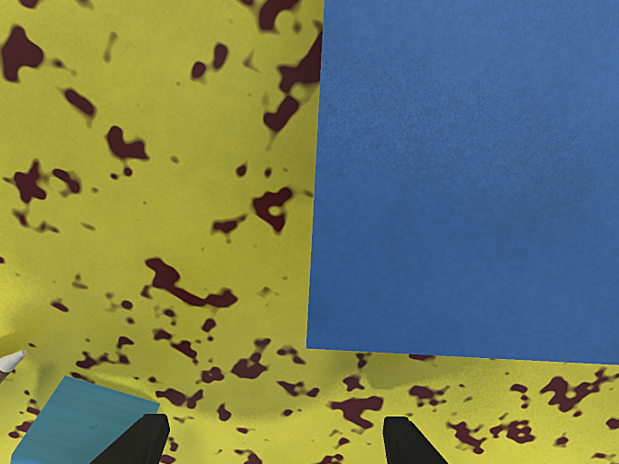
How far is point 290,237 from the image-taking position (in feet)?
0.347

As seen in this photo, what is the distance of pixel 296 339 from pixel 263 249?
0.030 metres

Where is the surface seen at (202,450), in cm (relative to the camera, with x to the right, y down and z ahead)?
(-3.6, 7.4, 14.7)

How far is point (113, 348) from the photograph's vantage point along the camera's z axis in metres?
0.125

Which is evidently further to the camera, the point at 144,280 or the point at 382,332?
the point at 144,280

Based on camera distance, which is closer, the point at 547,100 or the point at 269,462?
the point at 547,100

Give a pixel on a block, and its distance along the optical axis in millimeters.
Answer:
(75, 429), 120 millimeters

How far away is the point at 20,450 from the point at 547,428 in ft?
0.495

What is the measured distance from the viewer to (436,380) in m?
0.128

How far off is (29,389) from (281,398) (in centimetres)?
7.8

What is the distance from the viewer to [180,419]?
14.0cm

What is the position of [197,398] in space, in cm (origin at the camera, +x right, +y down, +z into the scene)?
(-3.5, 5.2, 13.5)

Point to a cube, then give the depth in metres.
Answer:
(479,174), 0.047 metres

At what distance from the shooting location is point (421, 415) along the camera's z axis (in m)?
0.135

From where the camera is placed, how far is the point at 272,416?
0.138 m

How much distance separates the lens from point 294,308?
0.116 metres

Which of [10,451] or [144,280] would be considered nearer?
[144,280]

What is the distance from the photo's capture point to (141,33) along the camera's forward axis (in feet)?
0.278
